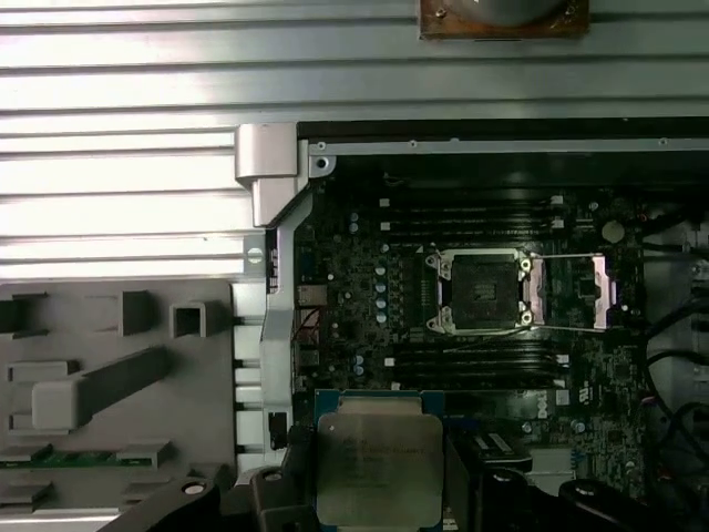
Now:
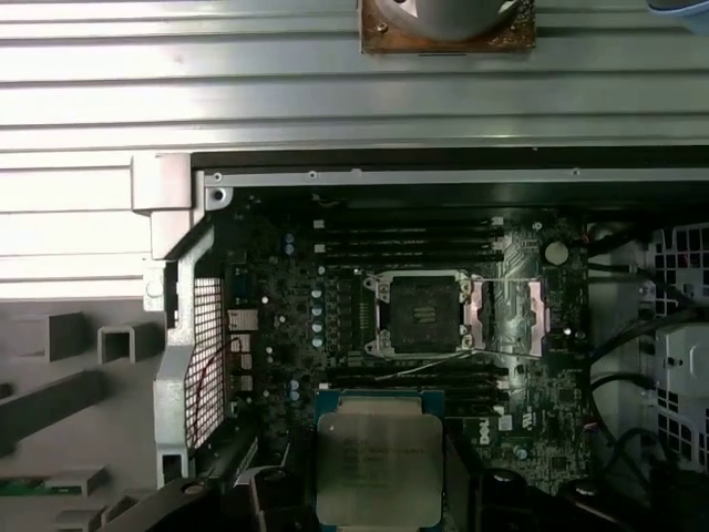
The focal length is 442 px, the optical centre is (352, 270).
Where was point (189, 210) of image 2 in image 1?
[294, 177]
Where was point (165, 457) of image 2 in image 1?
[271, 414]
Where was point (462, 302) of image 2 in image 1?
[521, 279]
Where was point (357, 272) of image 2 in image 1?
[420, 249]
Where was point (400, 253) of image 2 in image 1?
[460, 232]
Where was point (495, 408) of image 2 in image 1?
[555, 382]
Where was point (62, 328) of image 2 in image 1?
[134, 304]
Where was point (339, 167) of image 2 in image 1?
[438, 137]
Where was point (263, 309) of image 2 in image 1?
[328, 286]
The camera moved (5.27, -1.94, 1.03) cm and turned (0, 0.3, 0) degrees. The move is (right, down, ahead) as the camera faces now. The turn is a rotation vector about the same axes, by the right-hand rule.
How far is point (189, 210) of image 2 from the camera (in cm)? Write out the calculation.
Match in image 1: (294, 177)
Lens distortion: small
Without the rotation = (294, 177) rotated by (0, -0.3, 0) degrees = (292, 177)
Shift in x = 292 - 189 = 103 px
Pixels from centre = 292 - 352 = -60 px
Depth = (focal length * move right - pixels from centre * move ahead) / shift = (442 * 5.27 - (-60) * 1.03) / 103 = (2329.34 - (-61.8)) / 103 = 2391.14 / 103 = 23.2 cm
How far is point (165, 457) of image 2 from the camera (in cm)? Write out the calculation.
Match in image 1: (271, 414)
Lens distortion: small
Without the rotation = (271, 414) rotated by (0, -0.3, 0) degrees = (269, 414)
Shift in x = 269 - 165 = 104 px
Pixels from centre = 269 - 352 = -83 px
Depth = (focal length * move right - pixels from centre * move ahead) / shift = (442 * 5.27 - (-83) * 1.03) / 104 = (2329.34 - (-85.49)) / 104 = 2414.83 / 104 = 23.2 cm
